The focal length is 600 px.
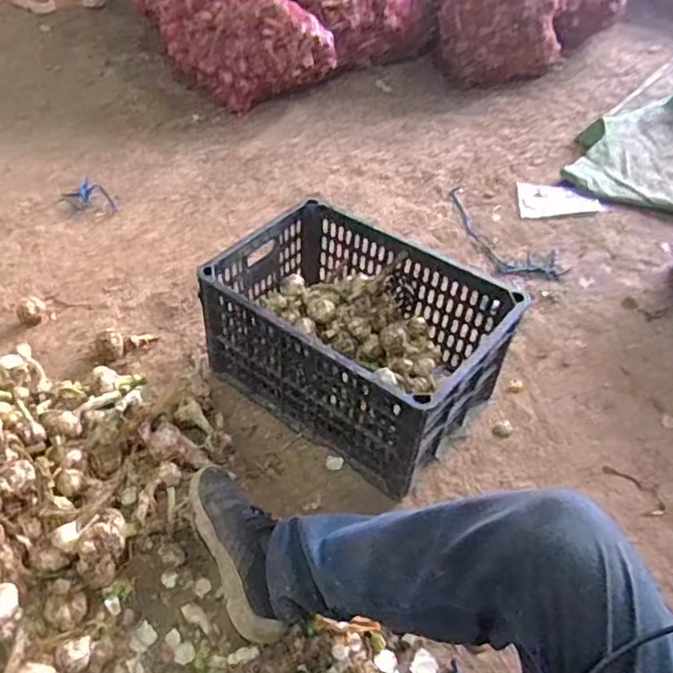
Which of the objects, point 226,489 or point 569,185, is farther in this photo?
point 569,185

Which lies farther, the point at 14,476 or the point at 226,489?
the point at 226,489

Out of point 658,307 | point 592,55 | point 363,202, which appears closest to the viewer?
point 658,307

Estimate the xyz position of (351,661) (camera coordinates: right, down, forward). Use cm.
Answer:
(1.9, 41.8, 73.7)

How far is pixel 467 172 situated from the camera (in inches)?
68.31

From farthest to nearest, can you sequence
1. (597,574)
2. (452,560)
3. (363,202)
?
(363,202)
(452,560)
(597,574)

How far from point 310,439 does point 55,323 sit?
0.624 m

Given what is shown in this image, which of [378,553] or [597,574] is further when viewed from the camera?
[378,553]

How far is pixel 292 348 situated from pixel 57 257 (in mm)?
800

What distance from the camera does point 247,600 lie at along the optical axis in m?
0.754

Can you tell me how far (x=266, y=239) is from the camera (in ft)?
3.529

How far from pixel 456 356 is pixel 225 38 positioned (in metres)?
1.291

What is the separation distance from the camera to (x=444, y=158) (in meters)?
1.796

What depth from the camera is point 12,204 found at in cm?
156.6

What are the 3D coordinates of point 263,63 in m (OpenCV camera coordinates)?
(-0.228, -0.806, 1.881)

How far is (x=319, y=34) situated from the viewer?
1887 mm

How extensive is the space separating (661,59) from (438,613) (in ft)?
7.522

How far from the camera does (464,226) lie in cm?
155.2

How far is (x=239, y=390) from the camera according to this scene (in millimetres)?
1092

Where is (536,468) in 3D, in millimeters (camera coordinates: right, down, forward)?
(327, 223, 1018)

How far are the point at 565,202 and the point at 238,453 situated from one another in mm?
1122

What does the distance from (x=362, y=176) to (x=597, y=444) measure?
37.76 inches

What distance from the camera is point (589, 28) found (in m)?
2.233
